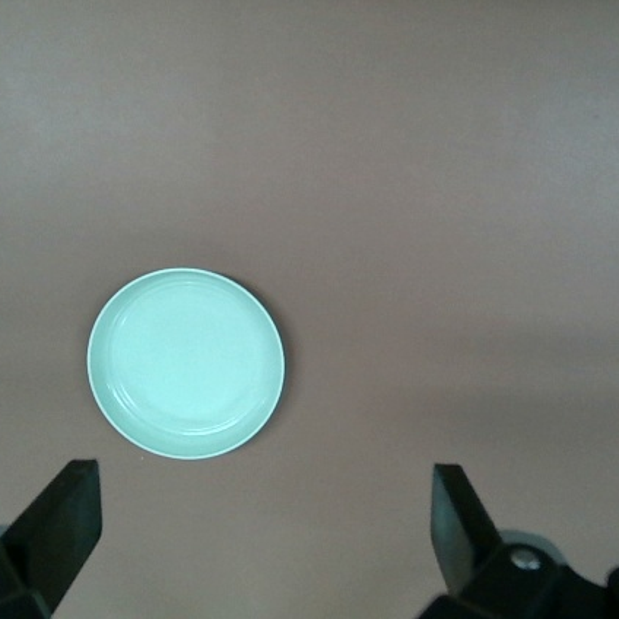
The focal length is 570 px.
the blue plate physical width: 19.8 cm
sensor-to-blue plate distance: 58.7 cm
